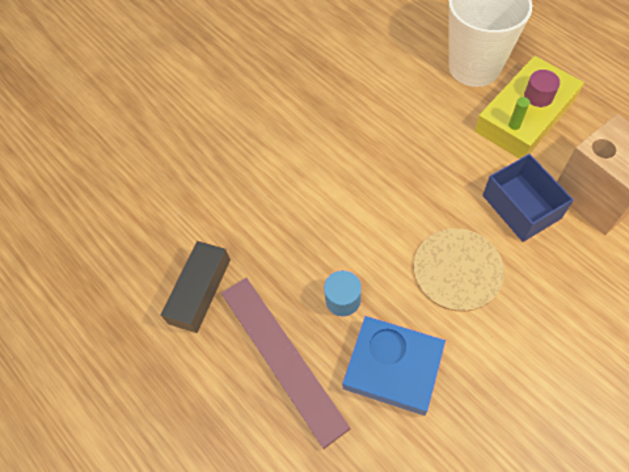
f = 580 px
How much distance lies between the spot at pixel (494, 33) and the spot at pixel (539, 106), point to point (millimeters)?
92 millimetres
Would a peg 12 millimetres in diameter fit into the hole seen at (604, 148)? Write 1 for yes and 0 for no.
1
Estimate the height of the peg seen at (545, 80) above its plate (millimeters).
23 millimetres
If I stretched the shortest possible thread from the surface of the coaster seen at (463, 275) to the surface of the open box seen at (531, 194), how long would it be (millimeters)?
28 millimetres
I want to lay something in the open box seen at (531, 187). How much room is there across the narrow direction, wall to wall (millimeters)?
47 millimetres
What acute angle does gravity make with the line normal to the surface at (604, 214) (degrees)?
90 degrees
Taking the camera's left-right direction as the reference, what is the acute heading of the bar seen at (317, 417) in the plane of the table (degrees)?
56 degrees
